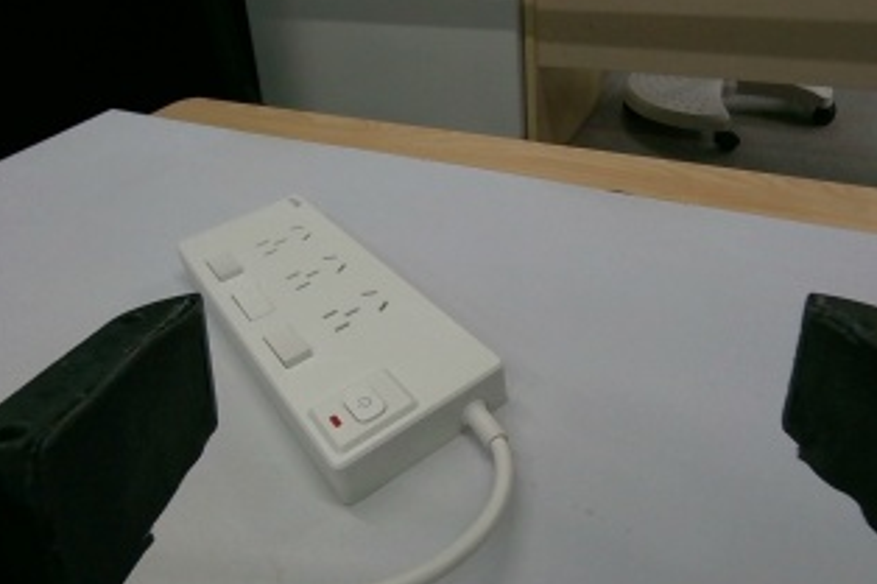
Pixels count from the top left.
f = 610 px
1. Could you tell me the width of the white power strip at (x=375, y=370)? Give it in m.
Looks like 0.085 m.
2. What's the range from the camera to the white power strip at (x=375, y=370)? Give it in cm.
Depth: 26.6 cm.
